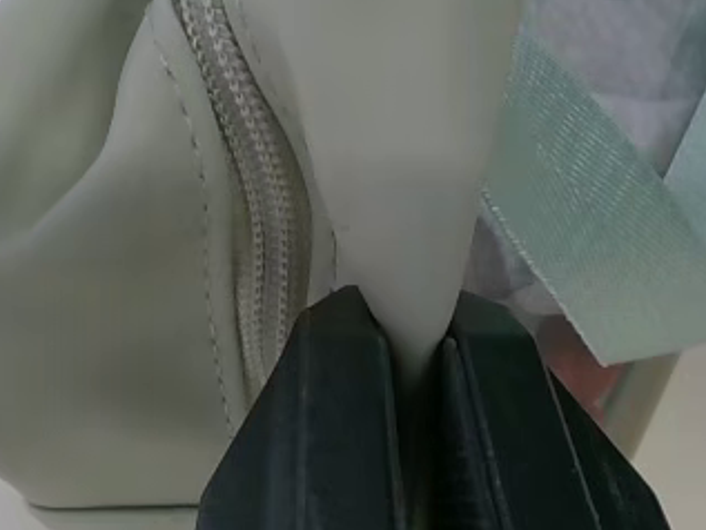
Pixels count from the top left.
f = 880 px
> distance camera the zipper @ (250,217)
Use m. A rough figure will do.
0.10 m, roughly.
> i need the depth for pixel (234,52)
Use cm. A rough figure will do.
10 cm or so.
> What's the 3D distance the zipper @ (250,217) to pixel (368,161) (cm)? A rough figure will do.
Approximately 2 cm.
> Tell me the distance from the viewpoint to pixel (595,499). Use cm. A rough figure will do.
I'd estimate 7 cm.
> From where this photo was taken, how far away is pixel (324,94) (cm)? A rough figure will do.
It's about 9 cm away.
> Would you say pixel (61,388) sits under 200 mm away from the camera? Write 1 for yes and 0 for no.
1
